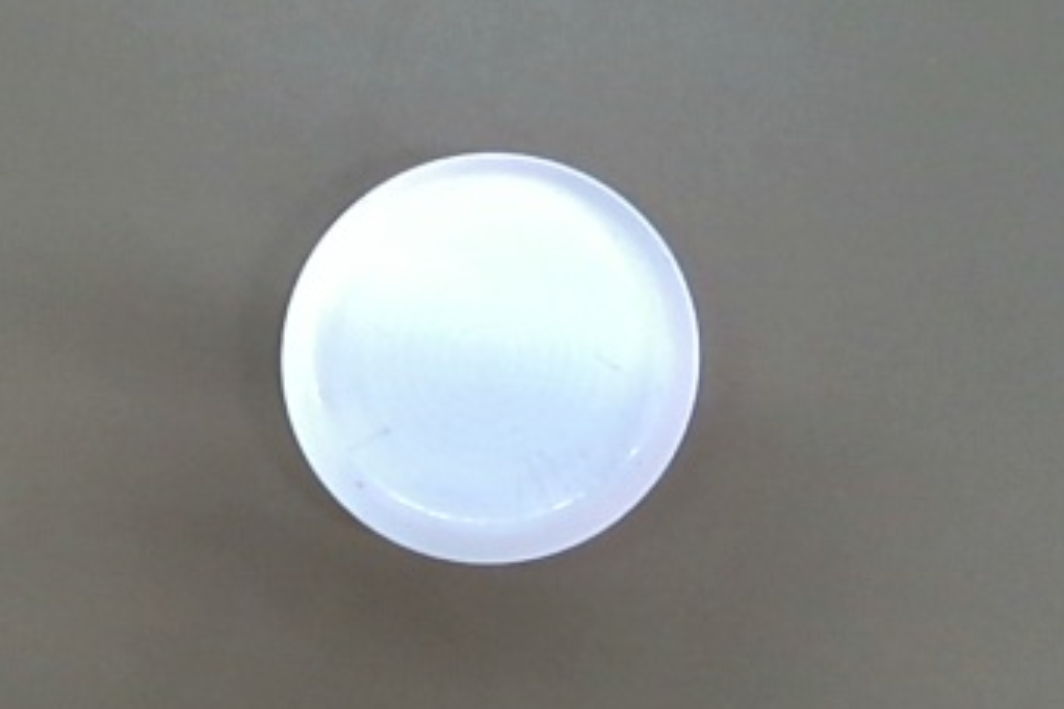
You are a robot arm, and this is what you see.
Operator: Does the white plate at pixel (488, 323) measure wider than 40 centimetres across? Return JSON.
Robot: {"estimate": false}
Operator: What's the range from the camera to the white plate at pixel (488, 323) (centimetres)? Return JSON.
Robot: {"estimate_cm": 55}
